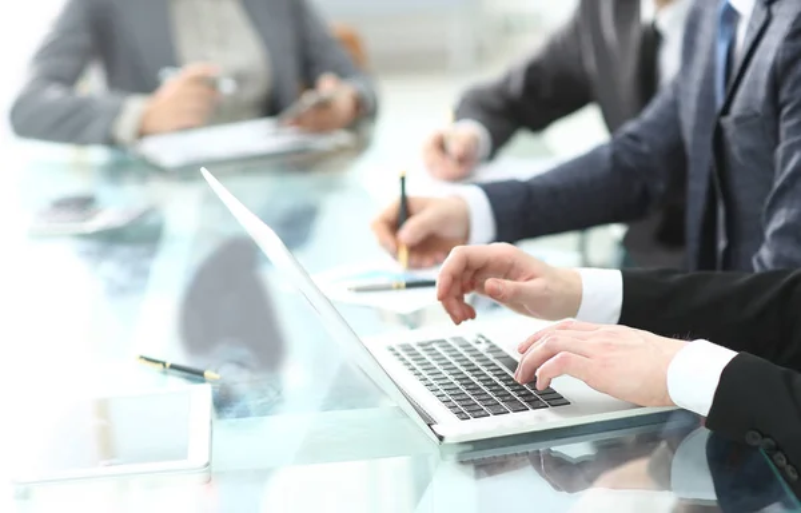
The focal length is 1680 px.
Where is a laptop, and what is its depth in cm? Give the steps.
Location: (446, 365)
Edges: (202, 173), (654, 413)
Size in pixels = √((654 - 202)² + (413 - 173)²) = 512 px
Real size ≈ 38.8 cm
Depth = focal length · real size / size in pixels = 1680 · 38.8 / 512 = 127.3 cm
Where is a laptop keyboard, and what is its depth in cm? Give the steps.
Location: (473, 377)
Edges: (389, 349), (565, 405)
Size in pixels = √((565 - 389)² + (405 - 349)²) = 185 px
Real size ≈ 14.4 cm
Depth = focal length · real size / size in pixels = 1680 · 14.4 / 185 = 130.8 cm
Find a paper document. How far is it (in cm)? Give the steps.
Location: (234, 142)
Edges: (135, 150), (351, 134)
Size in pixels = √((351 - 135)² + (150 - 134)²) = 217 px
Real size ≈ 28.9 cm
Depth = focal length · real size / size in pixels = 1680 · 28.9 / 217 = 223.7 cm
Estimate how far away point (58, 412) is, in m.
1.330
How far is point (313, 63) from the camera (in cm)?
265.7
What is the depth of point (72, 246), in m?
1.795
